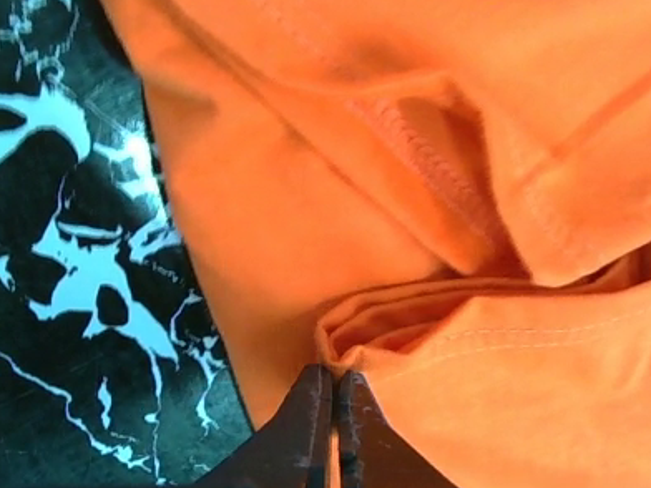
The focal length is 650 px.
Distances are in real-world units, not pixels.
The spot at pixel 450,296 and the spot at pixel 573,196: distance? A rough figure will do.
About 4 cm, straight-line.

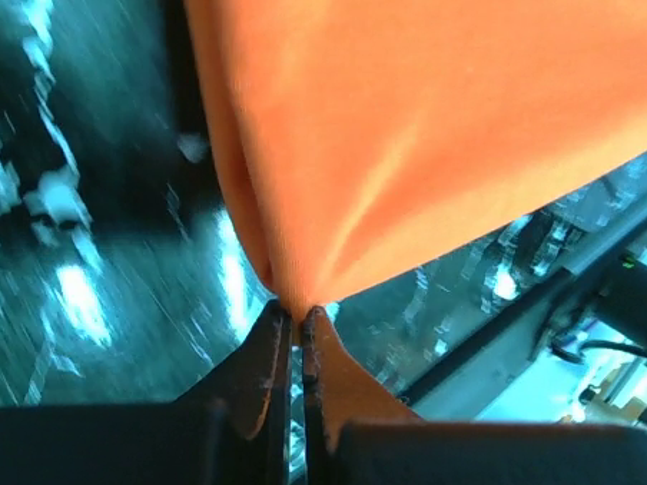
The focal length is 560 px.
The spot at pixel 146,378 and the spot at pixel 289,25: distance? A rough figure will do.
About 11 cm, straight-line.

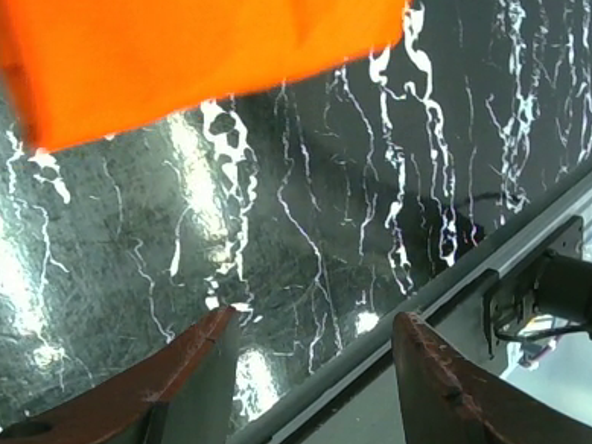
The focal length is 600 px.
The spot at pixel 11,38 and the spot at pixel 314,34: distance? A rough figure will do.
About 14 cm, straight-line.

